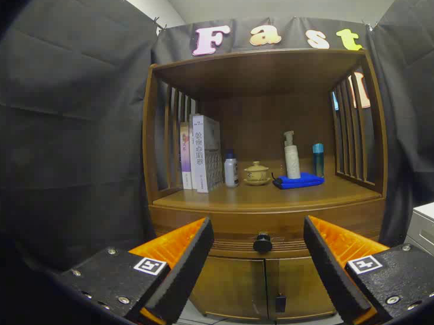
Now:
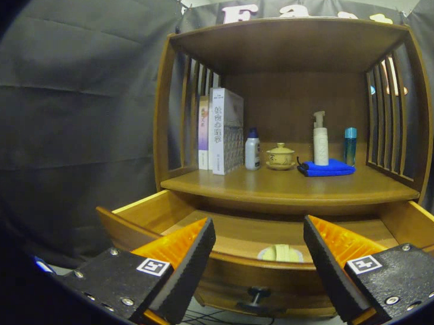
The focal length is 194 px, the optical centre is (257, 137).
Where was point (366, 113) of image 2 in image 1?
[332, 129]
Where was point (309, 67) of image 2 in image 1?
[277, 90]
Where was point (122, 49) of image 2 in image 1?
[101, 72]
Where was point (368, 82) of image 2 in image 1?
[332, 100]
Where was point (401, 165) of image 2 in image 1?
[364, 172]
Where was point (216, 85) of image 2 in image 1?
[194, 111]
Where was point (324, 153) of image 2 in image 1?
[295, 167]
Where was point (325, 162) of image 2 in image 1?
[297, 175]
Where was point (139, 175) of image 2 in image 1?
[123, 196]
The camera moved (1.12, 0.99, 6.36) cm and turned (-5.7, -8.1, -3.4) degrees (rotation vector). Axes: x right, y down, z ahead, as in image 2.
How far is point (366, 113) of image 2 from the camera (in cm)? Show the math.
Match in image 1: (332, 129)
Lens distortion: too large to triangulate
Depth ≈ 59.4 cm
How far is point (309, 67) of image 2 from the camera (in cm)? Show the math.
Match in image 1: (277, 90)
Lens distortion: too large to triangulate
Depth ≈ 58.4 cm
